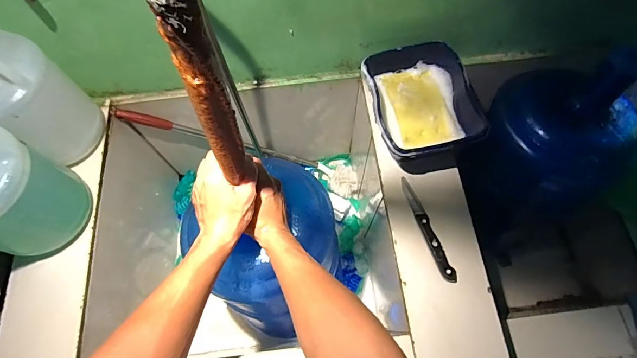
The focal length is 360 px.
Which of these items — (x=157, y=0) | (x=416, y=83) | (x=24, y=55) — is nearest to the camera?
(x=157, y=0)

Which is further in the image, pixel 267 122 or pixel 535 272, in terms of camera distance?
pixel 535 272

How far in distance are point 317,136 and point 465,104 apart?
48.4cm

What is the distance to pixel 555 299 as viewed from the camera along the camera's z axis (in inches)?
34.13

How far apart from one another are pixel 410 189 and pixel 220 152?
34.6 cm

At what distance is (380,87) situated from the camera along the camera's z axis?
0.65 m

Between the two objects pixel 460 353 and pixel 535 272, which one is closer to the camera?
pixel 460 353

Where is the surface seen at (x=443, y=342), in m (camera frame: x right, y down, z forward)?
(0.182, 0.239, 0.525)

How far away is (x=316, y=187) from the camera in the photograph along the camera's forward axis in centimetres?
62.8

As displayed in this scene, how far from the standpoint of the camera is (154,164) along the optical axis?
2.791 feet

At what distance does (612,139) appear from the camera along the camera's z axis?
0.58 meters

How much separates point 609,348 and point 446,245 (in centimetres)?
39.8

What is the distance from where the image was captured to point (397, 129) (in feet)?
2.03

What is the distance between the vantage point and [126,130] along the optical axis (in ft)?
2.38

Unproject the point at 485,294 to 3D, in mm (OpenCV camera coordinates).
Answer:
(253, 176, 544)

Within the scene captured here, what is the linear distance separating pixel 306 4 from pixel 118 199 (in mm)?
481

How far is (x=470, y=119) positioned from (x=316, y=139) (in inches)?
19.60

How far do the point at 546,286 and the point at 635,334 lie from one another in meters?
0.22

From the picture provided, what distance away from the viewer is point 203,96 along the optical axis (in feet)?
1.02

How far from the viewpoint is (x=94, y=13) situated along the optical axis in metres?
0.57

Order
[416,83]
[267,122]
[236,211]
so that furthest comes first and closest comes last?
[267,122] > [416,83] > [236,211]

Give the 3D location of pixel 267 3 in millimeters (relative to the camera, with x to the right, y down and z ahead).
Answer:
(-78, -267, 545)
